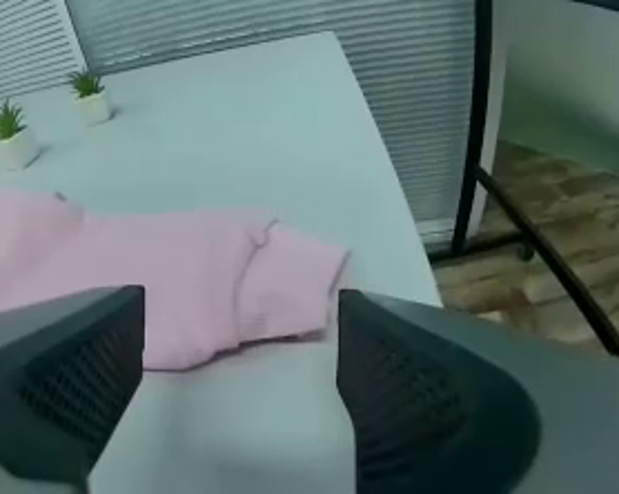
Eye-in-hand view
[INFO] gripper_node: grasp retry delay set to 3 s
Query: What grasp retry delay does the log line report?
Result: The log line reports a grasp retry delay of 3 s.
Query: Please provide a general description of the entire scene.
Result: A pink piece of fabric, apparently a garment, lies on a white table between the two dark jaws of a gripper. Two small green plants in white pots stand near the far left of the table. Closed blinds are visible behind the table, and a black metal frame stands over a wood-patterned floor on the right.
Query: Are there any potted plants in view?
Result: Yes, there are.
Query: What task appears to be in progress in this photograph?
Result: Handling or folding a garment
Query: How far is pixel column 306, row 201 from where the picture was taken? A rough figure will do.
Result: 240 millimeters
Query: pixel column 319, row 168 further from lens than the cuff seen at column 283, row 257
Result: yes
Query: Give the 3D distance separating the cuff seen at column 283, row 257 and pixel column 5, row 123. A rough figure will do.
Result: 409 millimeters
